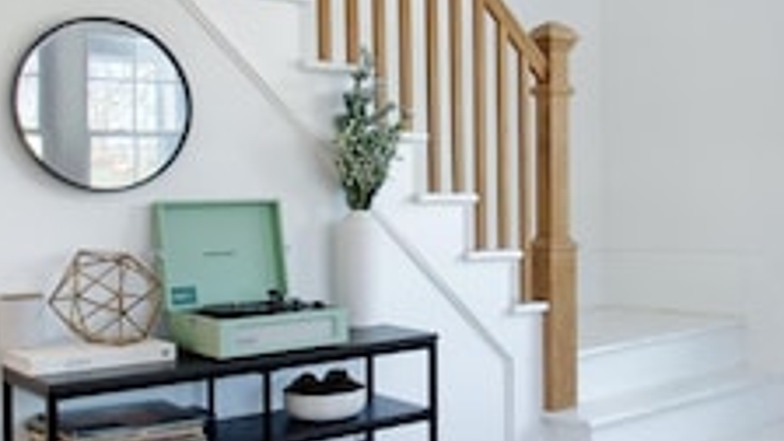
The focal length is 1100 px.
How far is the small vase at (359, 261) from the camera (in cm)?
327.5
